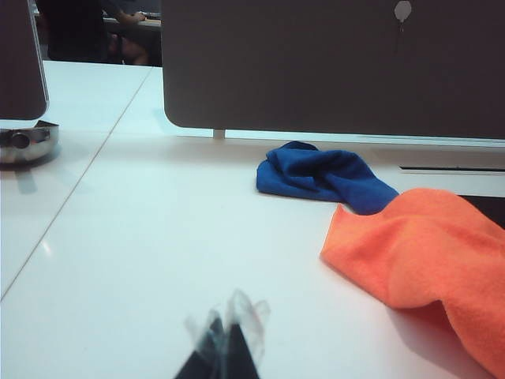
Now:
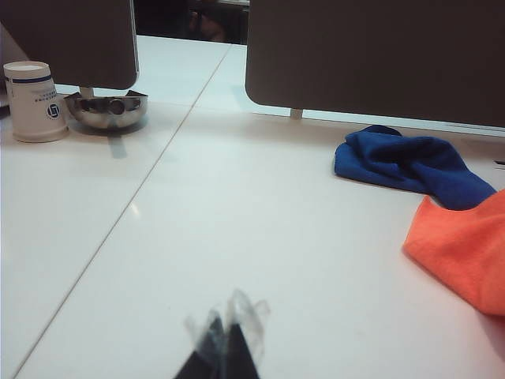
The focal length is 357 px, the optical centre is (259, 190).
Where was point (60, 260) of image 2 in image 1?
out of view
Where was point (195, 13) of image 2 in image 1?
[114, 36]
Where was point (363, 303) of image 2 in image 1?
[285, 314]
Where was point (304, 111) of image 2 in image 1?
[226, 131]
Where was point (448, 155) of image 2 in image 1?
[356, 165]
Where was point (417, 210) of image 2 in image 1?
[332, 218]
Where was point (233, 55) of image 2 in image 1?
[154, 78]
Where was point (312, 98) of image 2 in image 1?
[233, 118]
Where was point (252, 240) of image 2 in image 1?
[176, 265]
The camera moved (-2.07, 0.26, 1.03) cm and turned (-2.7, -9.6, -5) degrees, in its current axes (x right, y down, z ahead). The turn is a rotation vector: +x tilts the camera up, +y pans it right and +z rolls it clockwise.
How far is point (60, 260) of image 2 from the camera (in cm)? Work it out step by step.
In image 1: out of view, so can't triangulate
Estimated depth ≈ 31.4 cm
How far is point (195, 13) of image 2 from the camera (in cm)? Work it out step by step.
In image 1: (114, 36)
Lens distortion: small
With the camera's turn undone = (114, 36) rotated by (2.7, 9.6, 5) degrees = (191, 14)
Parallax in x = 191 - 195 = -4 px, too small to triangulate
Estimated depth ≈ 327.6 cm
